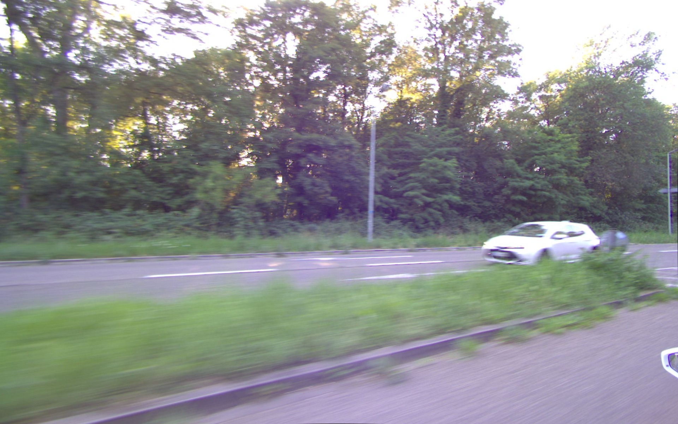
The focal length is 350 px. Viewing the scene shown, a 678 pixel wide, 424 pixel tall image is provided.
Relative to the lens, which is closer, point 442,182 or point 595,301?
point 595,301

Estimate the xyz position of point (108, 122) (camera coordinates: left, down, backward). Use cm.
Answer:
(1208, -458, -1805)

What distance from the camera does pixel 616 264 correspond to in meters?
7.27

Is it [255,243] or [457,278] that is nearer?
[457,278]

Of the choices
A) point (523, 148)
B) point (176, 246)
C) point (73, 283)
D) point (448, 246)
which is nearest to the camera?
point (73, 283)

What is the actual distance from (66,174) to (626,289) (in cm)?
2088

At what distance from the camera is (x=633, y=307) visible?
19.5ft

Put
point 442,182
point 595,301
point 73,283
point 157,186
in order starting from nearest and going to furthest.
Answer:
point 595,301 → point 73,283 → point 157,186 → point 442,182

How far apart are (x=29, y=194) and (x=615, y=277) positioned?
2507cm

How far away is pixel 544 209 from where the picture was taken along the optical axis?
107ft

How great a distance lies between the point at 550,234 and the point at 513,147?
2339cm

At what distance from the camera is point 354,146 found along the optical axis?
2040cm

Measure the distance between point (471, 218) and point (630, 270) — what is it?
20676 millimetres

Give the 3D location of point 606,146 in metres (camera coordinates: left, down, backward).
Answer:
(-27.30, -6.69, -35.76)

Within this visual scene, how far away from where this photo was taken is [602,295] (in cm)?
612

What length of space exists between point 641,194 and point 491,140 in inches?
1076

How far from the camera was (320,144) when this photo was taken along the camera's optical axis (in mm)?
19260

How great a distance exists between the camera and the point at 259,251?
13131mm

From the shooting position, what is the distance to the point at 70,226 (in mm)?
15062

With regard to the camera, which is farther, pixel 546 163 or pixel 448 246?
pixel 546 163

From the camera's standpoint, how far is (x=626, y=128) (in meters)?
31.4

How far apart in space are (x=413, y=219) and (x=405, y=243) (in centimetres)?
797

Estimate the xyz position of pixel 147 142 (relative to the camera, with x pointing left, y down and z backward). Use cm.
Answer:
(1191, -424, -2131)
